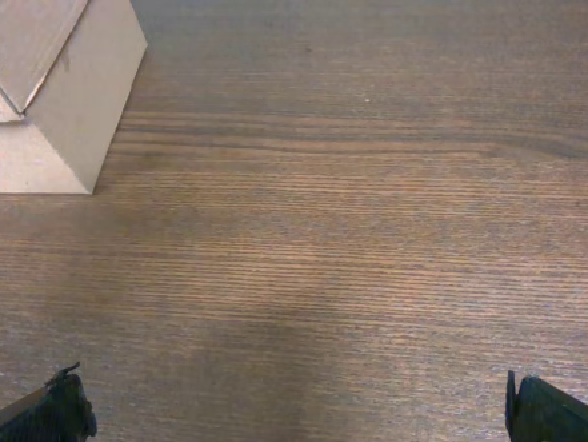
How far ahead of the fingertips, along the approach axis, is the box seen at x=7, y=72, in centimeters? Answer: I'd say 11.8 centimeters.
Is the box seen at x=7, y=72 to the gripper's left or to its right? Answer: That's left.
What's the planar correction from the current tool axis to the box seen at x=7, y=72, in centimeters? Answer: You'd move 12.3 centimeters left and 6.0 centimeters up.
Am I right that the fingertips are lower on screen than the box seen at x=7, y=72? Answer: Yes.
